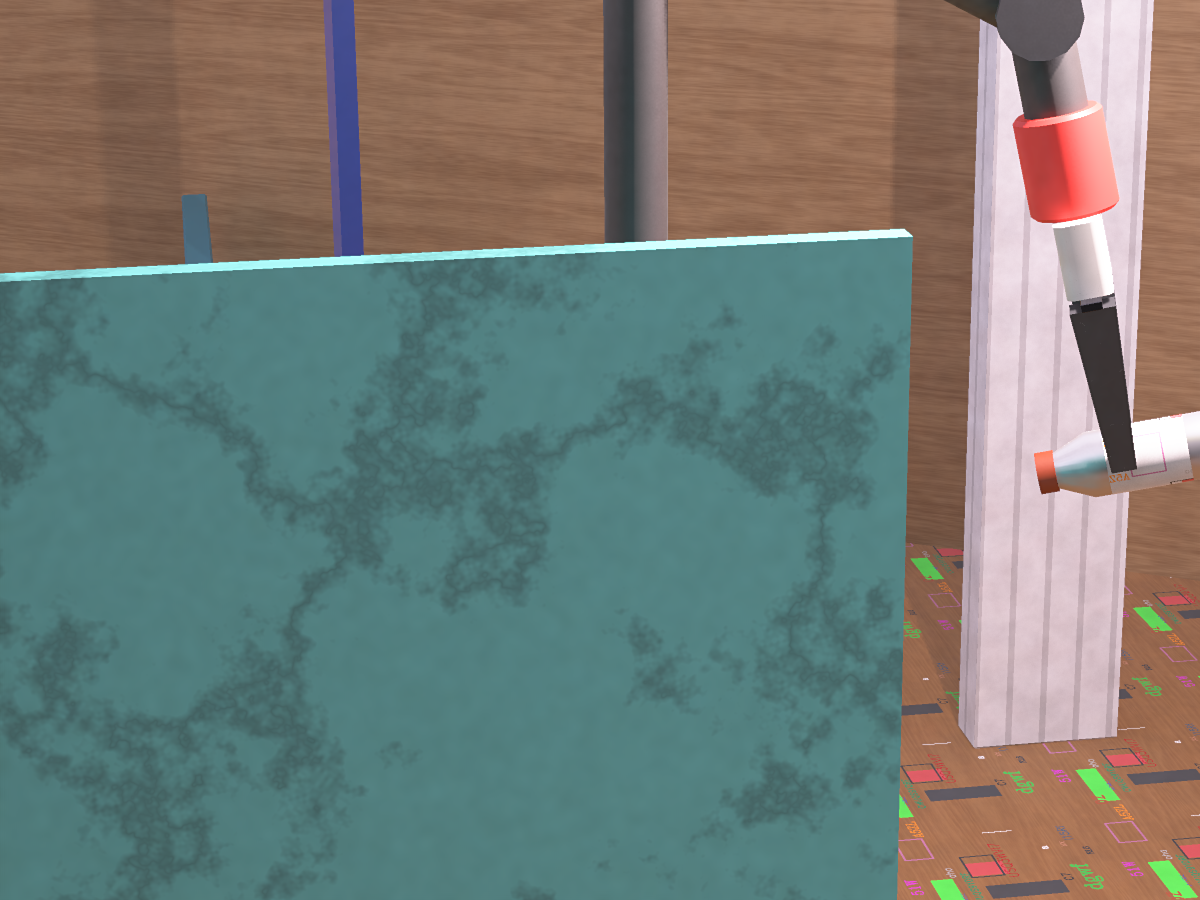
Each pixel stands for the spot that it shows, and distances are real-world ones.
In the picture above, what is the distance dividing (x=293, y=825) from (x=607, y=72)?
1.834ft

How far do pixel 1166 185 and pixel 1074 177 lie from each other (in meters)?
2.869

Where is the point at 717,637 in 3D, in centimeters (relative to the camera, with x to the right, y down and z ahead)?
(7.3, 11.6, 168.1)

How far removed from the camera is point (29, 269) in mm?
5638

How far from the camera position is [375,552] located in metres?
1.629

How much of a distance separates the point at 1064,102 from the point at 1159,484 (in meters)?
0.282

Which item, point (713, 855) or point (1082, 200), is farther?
point (1082, 200)

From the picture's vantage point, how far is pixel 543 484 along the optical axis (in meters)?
1.633

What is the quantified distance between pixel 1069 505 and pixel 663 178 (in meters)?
2.263

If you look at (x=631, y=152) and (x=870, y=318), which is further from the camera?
(x=631, y=152)

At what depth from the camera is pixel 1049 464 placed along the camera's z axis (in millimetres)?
1921

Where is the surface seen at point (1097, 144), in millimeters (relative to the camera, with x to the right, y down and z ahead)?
(338, -208, 1842)

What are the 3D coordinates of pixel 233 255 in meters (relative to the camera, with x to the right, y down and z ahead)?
(-0.734, -0.389, 5.425)

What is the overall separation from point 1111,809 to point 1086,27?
1122 mm

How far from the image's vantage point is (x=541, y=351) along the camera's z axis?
1608 millimetres

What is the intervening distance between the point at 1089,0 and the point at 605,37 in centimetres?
209.0

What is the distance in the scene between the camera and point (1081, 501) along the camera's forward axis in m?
4.029

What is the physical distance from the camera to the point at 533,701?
1675 mm

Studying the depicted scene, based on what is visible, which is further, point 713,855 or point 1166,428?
point 1166,428

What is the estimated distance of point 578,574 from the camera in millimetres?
1654

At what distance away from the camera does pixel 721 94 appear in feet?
16.089
